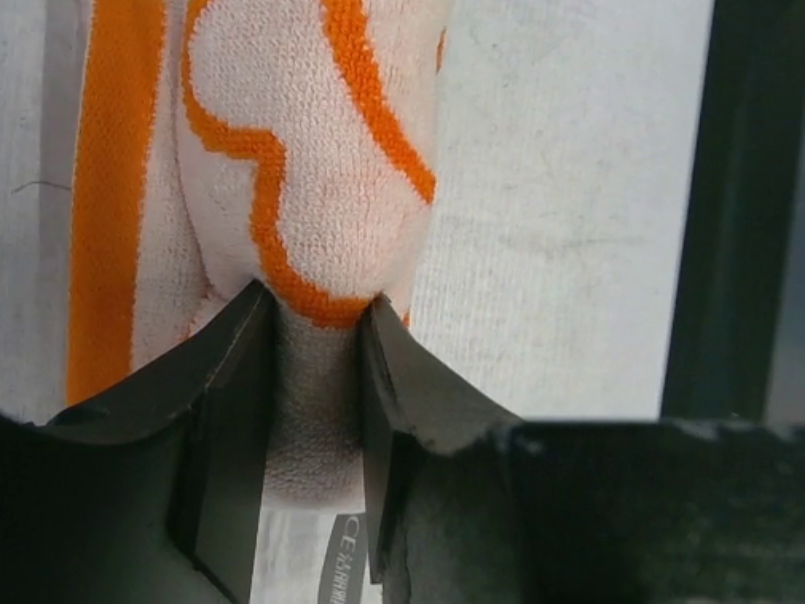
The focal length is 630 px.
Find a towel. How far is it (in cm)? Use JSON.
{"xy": [255, 129], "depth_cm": 12.1}
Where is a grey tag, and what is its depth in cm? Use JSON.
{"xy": [348, 533], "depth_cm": 19.5}
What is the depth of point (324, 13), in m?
0.115
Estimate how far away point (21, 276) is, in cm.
13.9
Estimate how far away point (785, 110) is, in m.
0.370
